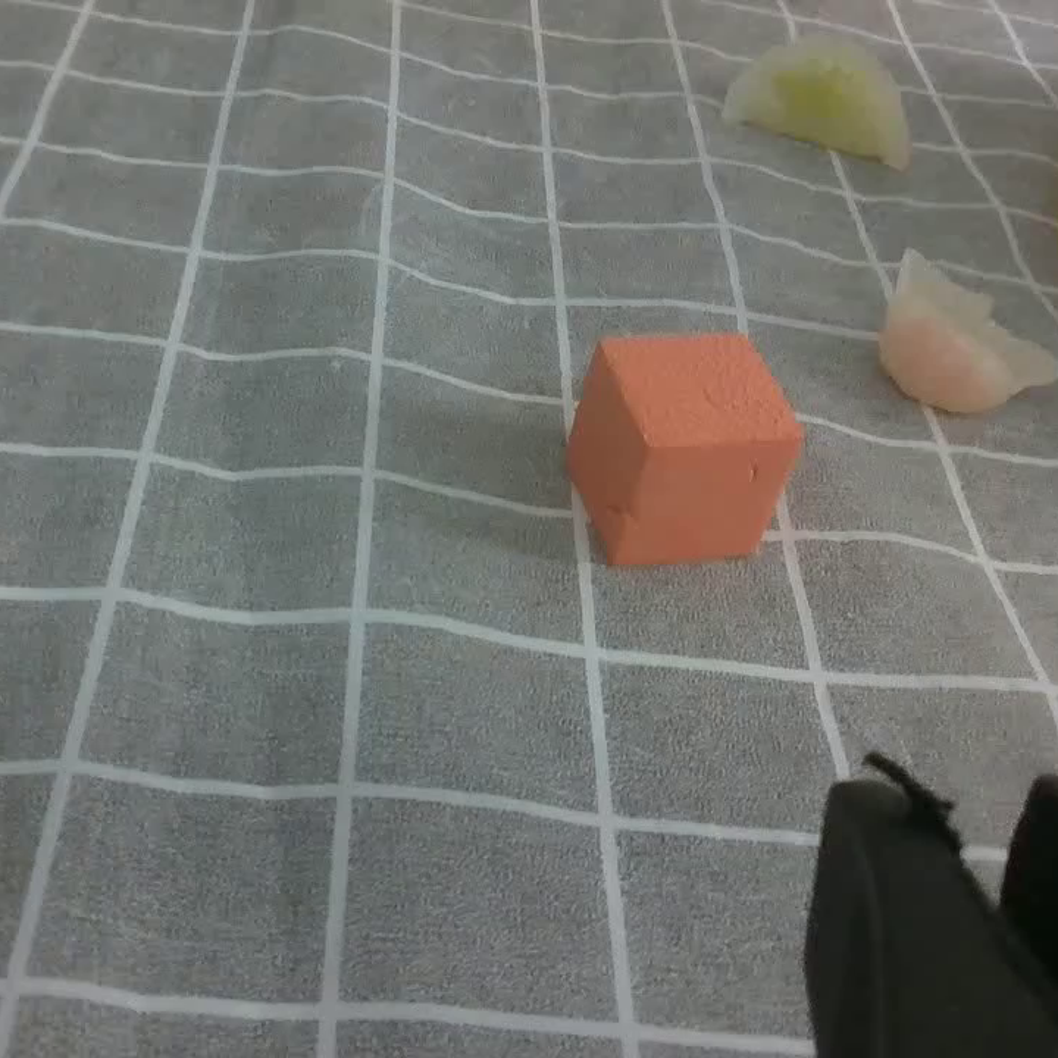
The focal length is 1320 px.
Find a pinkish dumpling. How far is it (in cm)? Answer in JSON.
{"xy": [949, 353], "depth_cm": 34.7}
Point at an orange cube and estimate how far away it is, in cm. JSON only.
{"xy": [684, 448], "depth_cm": 26.1}
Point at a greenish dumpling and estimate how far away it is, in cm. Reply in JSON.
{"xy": [816, 102], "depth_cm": 43.7}
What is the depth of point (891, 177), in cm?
43.9
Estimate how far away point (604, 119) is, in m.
0.428
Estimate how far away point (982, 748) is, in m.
0.273
